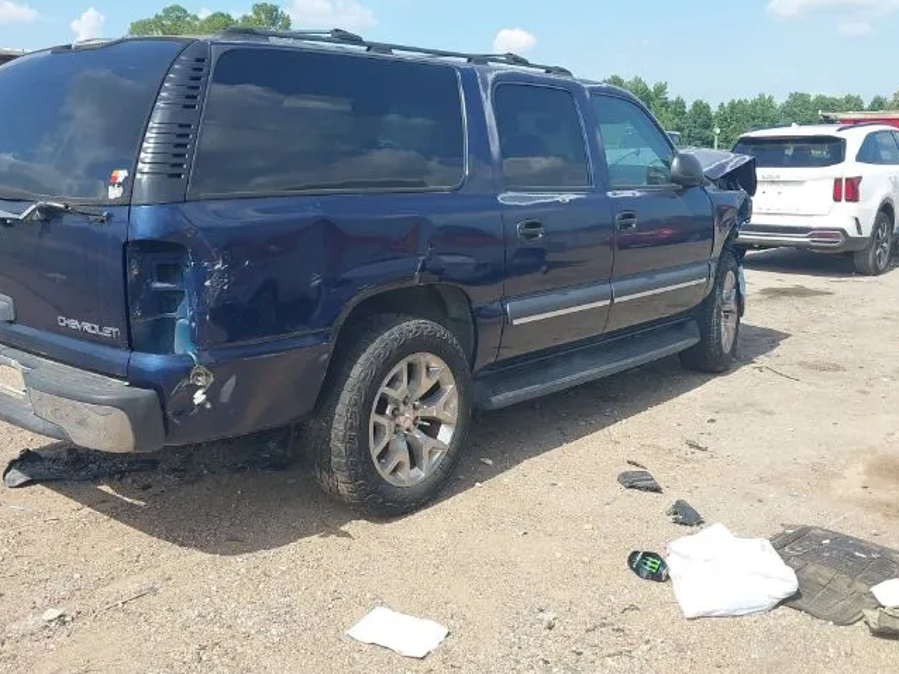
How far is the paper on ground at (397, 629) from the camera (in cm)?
304.1
